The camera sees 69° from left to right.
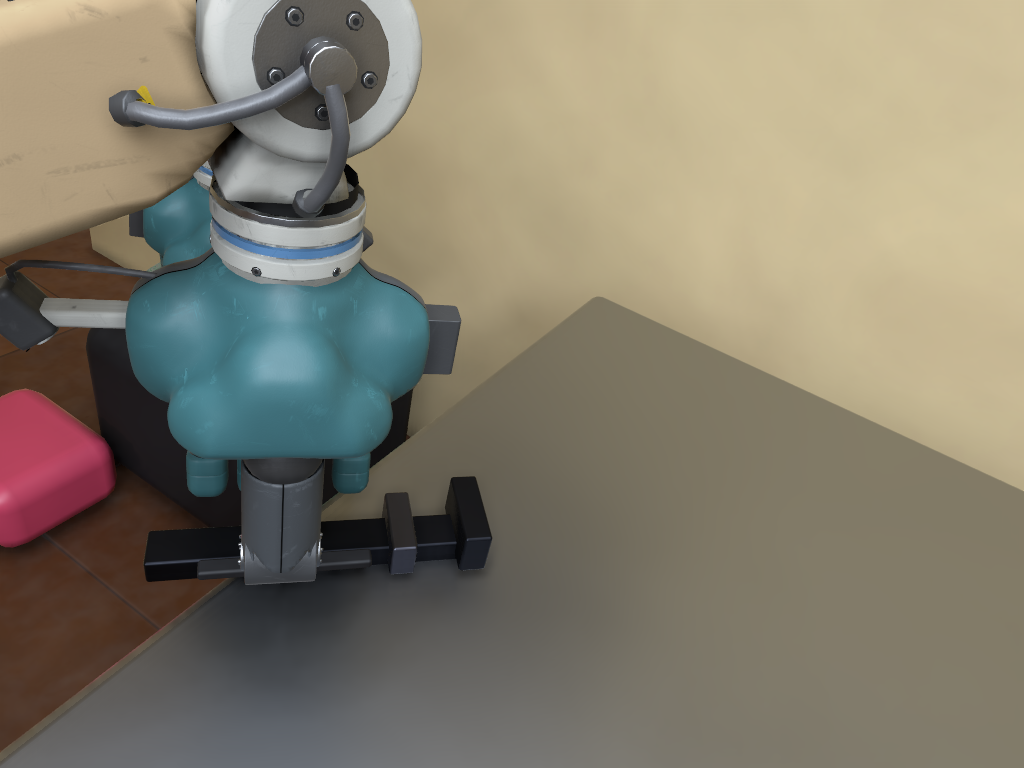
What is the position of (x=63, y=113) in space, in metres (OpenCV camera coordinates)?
(-0.132, -0.080, 0.219)

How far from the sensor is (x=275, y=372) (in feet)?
0.920

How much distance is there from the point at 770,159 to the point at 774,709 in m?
0.789

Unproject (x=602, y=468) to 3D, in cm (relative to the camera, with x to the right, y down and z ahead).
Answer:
(7.3, 6.8, 60.1)

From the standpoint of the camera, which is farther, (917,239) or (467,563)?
(917,239)

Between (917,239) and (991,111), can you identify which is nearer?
(991,111)

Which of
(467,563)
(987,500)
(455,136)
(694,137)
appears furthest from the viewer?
(455,136)

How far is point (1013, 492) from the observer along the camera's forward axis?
684mm

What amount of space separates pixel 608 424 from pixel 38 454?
1068 millimetres

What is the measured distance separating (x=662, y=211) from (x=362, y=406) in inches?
36.33

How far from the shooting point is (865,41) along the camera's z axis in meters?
0.909

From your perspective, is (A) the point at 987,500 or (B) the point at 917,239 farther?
(B) the point at 917,239

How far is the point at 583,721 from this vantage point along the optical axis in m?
0.422

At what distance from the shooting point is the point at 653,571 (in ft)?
1.716

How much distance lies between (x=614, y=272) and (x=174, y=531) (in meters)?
0.902

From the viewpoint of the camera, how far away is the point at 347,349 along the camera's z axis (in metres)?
0.309

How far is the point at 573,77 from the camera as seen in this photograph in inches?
44.13

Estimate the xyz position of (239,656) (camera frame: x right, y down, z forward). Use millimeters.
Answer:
(-152, 152, 414)

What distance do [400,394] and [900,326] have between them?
0.907 meters

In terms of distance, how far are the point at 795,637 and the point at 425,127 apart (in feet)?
3.499

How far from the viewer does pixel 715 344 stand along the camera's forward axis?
1186mm

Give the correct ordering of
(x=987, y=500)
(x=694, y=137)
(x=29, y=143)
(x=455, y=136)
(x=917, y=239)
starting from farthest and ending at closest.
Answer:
(x=455, y=136) > (x=694, y=137) > (x=917, y=239) > (x=987, y=500) > (x=29, y=143)

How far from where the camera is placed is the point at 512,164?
123.9 centimetres
